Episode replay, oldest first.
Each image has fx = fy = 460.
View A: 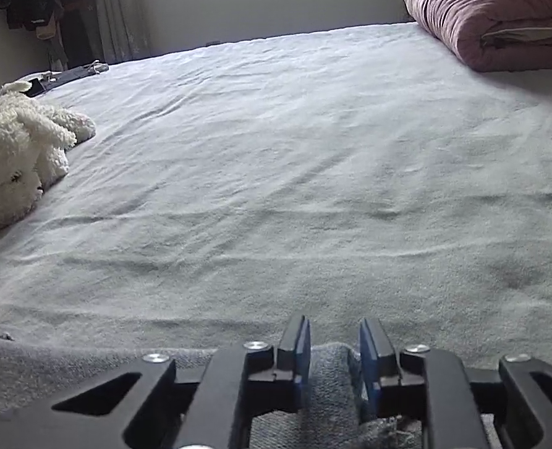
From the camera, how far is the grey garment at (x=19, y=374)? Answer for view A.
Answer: 20.7 centimeters.
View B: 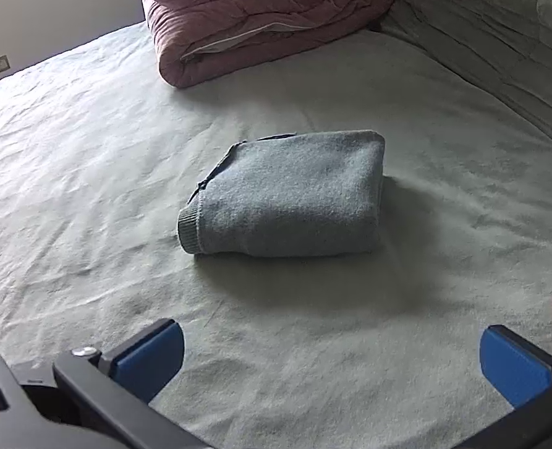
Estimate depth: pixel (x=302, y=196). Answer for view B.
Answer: 44.5 centimeters.
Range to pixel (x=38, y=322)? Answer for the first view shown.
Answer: 26.6 centimeters.
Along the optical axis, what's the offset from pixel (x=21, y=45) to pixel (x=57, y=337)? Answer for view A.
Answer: -186.6 centimeters.
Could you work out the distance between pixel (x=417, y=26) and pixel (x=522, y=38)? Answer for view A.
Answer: 52.8 centimeters.
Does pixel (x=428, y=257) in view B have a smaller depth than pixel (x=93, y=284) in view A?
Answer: No.
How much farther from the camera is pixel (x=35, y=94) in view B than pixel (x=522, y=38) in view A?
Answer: 46.8 centimeters.
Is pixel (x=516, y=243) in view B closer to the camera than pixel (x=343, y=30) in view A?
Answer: Yes.
